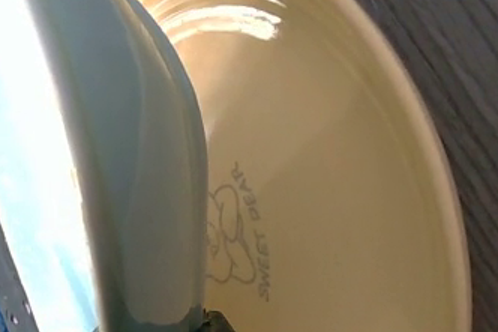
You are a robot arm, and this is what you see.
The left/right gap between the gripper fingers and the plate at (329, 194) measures 4.4 centimetres right.
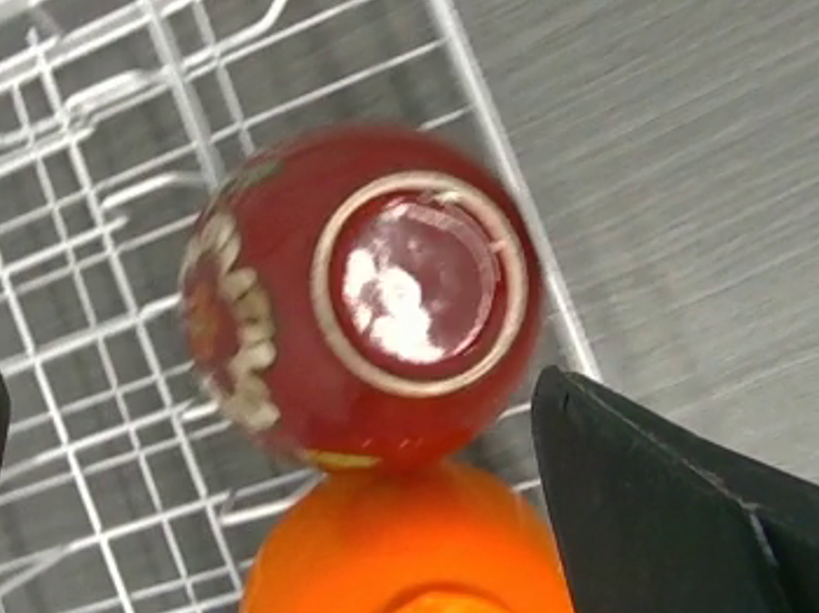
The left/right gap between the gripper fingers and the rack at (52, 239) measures 9.2 centimetres left.
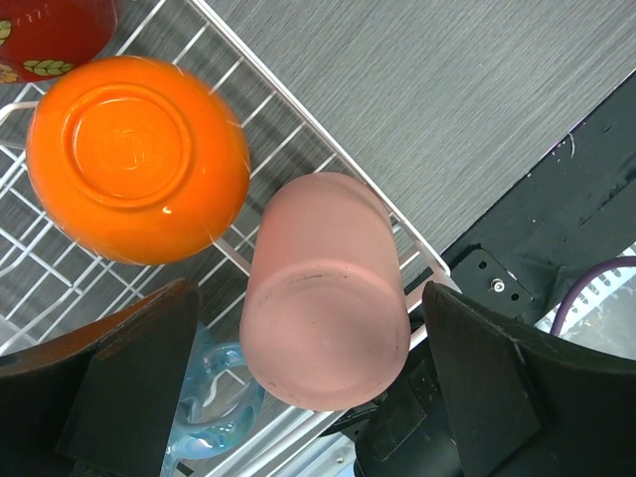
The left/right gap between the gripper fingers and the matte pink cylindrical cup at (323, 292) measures 0.5 centimetres right.
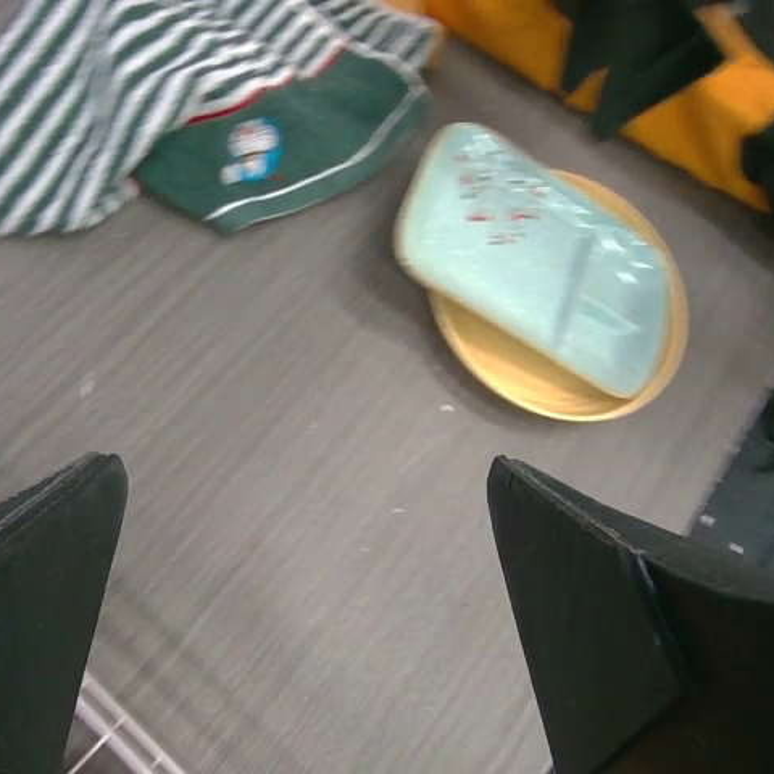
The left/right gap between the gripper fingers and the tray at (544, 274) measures 16.8 centimetres right.
